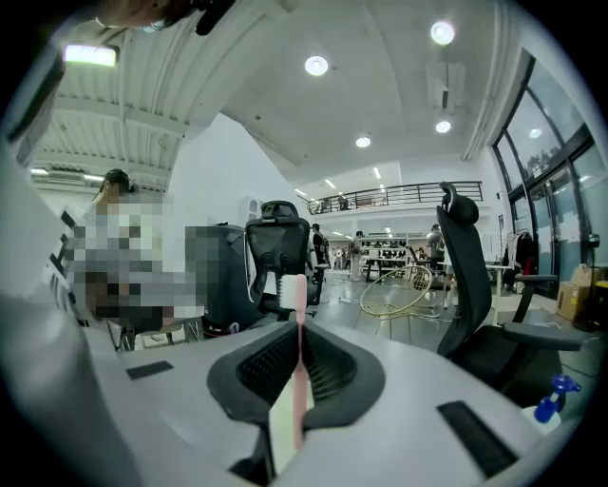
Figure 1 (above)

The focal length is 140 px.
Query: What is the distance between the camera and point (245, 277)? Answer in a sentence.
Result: It's roughly 4 feet from the lens.
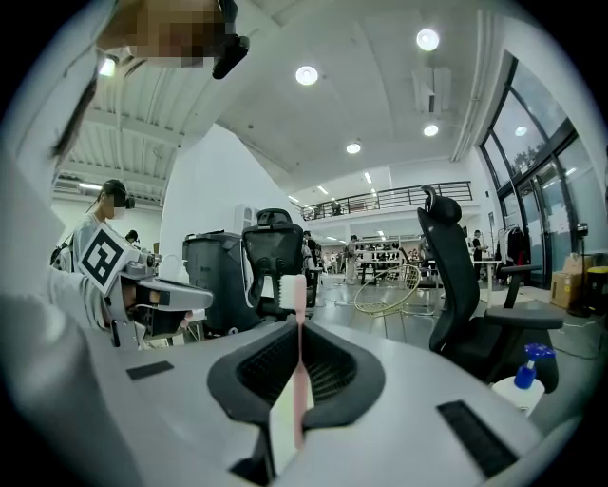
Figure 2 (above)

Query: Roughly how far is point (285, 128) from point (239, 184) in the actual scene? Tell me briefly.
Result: Roughly 11 feet.
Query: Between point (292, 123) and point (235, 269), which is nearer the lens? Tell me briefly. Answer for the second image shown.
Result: Point (235, 269), it seems.
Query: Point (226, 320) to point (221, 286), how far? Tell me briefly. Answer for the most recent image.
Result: Roughly 1 foot in a straight line.
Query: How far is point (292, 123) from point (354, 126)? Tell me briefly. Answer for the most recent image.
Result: 7 feet or so.
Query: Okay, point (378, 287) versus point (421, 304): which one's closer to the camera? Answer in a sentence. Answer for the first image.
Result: It looks like point (421, 304) is nearer.
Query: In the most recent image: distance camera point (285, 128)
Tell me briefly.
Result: 14 feet.
